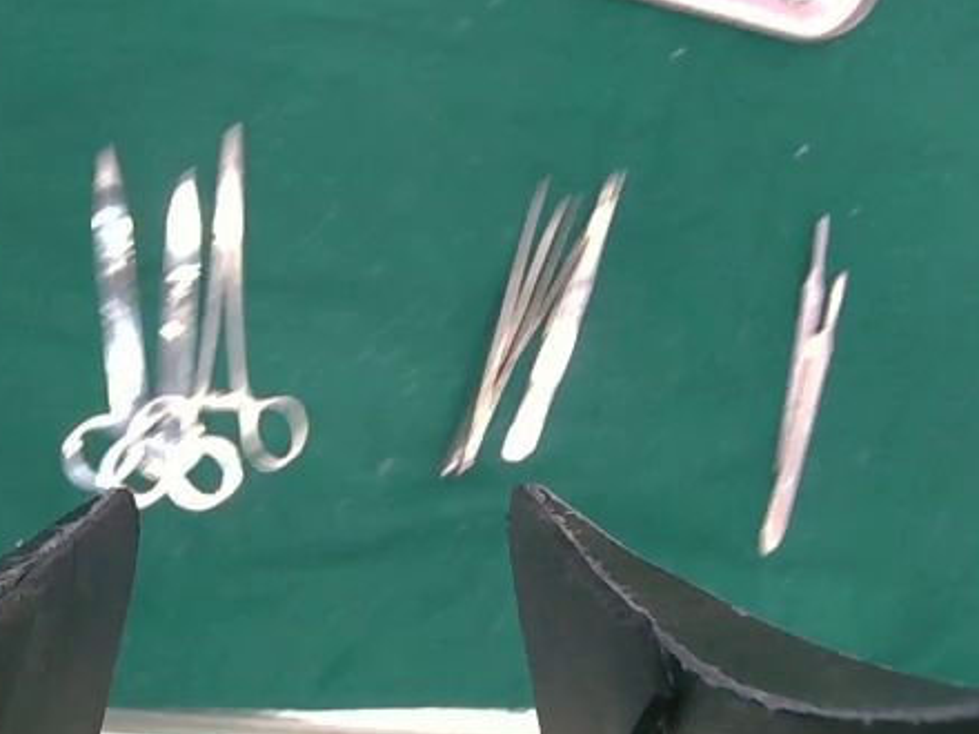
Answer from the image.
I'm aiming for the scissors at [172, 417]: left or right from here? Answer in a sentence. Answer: Aligning the TCP with the scissors at [172, 417] requires a shift to the left.
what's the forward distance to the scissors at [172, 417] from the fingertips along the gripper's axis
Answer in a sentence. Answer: The scissors at [172, 417] lie ahead of the gripper tips, along the gripper axis, by 14.4 cm.
